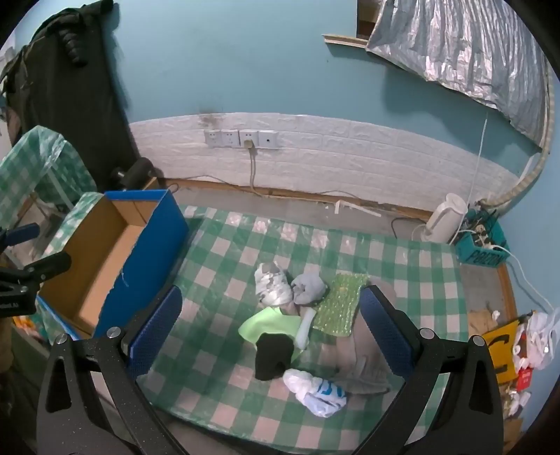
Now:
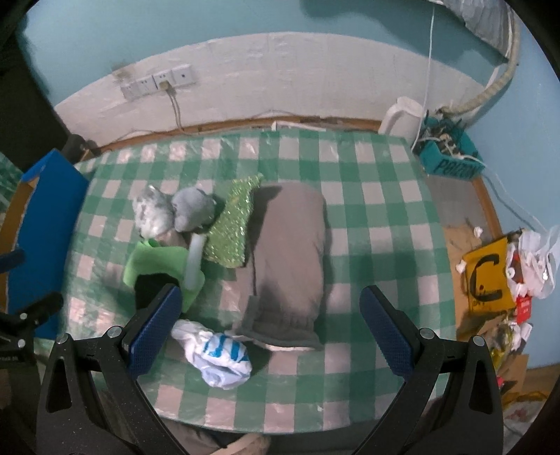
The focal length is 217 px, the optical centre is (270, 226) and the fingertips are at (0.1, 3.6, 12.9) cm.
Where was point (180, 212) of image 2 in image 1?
[306, 293]
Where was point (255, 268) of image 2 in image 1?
[355, 338]
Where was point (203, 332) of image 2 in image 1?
[315, 378]
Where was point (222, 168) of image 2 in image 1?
[327, 258]
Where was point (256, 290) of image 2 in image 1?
[357, 355]
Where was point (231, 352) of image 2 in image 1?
[337, 392]
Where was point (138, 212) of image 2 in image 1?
[264, 282]
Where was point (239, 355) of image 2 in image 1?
[342, 394]
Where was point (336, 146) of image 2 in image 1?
[407, 252]
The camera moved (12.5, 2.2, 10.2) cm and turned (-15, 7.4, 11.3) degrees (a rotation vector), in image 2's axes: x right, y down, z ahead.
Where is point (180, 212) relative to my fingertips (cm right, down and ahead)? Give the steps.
Same point in image 1: (306, 293)
Lens distortion: too large to triangulate
Depth ≈ 22.9 cm
Right of the camera ≈ -10.2 cm
Down from the camera ≈ -1.6 cm
Offset = (right, down, depth) − fingertips = (-10.2, -1.6, 22.9) − (0.1, 3.6, 12.9) = (-10.3, -5.2, 10.0) cm
Between the fingers? no
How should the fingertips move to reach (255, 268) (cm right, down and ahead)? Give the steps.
Same point in image 1: (355, 338)
Lens distortion: too large to triangulate
Depth ≈ 21.4 cm
Right of the camera = (x − centre x) × depth / focal length = (255 − 270) × 21.4 / 217 = -1.5 cm
Down from the camera = (y − centre y) × depth / focal length = (268 − 226) × 21.4 / 217 = 4.1 cm
Offset = (right, down, depth) − fingertips = (-1.5, 4.1, 21.4) − (0.1, 3.6, 12.9) = (-1.6, 0.5, 8.5) cm
Between the fingers? no
